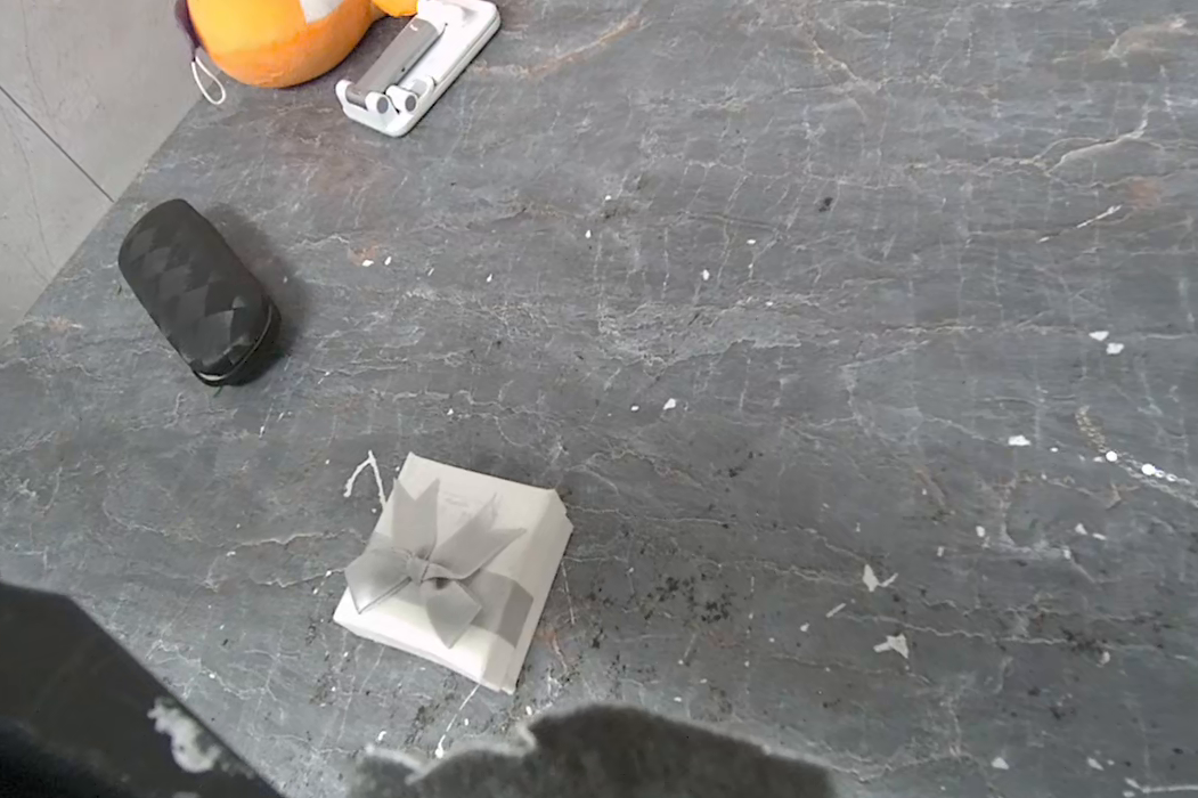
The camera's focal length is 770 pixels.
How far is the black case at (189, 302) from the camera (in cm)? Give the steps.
Actual size ≈ 5.8 cm
Edge pixels: (159, 326), (241, 263)
Apparent size = √((241 - 159)² + (326 - 263)²) = 103 px
Depth = focal length · actual size / apparent size = 770 · 5.8 / 103 = 43.4 cm
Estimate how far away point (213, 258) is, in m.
0.438
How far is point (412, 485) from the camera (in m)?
0.324
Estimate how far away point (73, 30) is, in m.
0.597
